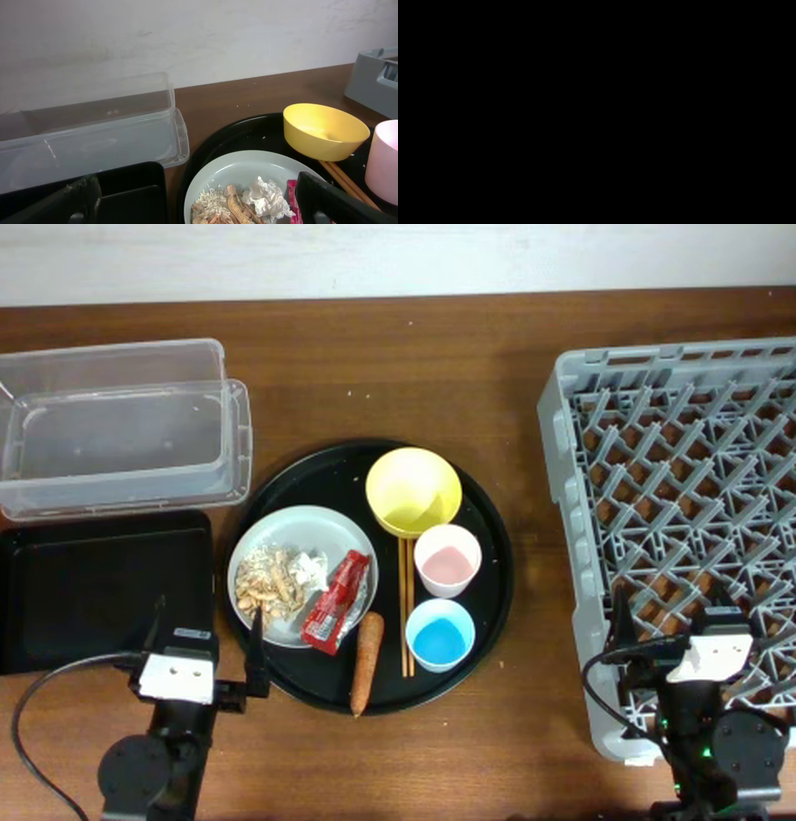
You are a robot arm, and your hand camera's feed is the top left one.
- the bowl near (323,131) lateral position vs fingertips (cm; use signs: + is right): 22.2
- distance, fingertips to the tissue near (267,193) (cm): 21.1
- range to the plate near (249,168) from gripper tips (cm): 23.7
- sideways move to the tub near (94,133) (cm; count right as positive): -14.9
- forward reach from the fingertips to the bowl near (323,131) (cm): 23.6
